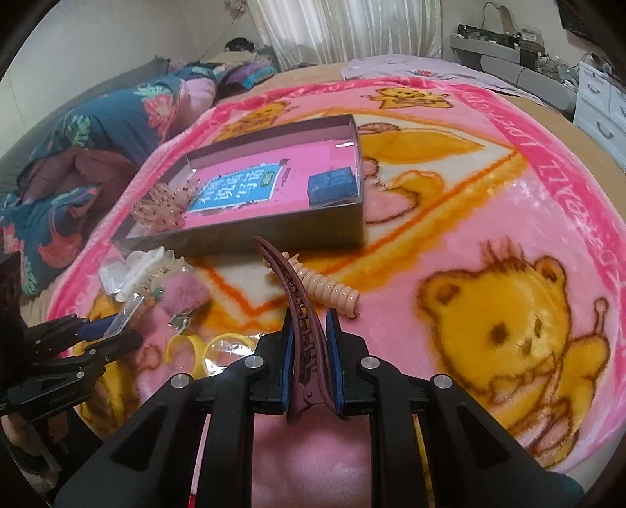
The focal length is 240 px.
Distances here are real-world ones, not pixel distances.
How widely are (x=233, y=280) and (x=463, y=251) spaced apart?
185mm

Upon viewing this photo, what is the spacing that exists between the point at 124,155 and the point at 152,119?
0.130 meters

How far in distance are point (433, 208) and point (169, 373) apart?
25.9cm

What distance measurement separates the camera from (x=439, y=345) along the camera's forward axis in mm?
121

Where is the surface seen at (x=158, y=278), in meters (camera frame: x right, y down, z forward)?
(-0.134, 0.019, 0.181)

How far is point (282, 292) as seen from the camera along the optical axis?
172 millimetres

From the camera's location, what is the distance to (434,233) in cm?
17.7

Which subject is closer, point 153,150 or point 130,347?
point 130,347

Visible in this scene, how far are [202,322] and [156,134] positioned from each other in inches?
24.36

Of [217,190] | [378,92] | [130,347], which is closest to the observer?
[130,347]

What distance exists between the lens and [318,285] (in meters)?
0.150

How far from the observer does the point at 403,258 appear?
0.557ft

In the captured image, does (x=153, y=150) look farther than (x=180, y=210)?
Yes

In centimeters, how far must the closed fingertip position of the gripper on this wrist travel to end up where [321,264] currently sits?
6.2

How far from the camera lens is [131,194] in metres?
0.444

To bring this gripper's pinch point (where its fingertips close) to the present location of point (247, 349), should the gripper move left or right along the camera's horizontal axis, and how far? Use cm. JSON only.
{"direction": "left", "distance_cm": 3.9}

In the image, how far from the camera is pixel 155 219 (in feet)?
0.836

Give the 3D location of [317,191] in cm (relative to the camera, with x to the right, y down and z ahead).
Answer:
(0.6, -5.6, 20.2)

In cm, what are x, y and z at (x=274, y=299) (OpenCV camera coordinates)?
(-2.6, 3.1, 16.9)

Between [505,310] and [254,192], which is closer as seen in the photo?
[505,310]

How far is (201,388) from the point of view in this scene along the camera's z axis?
6.5 cm

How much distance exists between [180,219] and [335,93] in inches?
20.91

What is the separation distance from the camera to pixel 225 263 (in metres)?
0.207

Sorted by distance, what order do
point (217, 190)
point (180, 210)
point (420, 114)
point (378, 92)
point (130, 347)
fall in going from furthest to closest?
1. point (378, 92)
2. point (420, 114)
3. point (217, 190)
4. point (180, 210)
5. point (130, 347)

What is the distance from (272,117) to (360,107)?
0.677ft

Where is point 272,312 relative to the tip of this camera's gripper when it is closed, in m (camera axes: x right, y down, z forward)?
(-0.027, 0.002, 0.032)

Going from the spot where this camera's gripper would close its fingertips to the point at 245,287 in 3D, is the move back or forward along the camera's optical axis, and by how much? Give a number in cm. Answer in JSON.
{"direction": "forward", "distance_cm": 5.3}
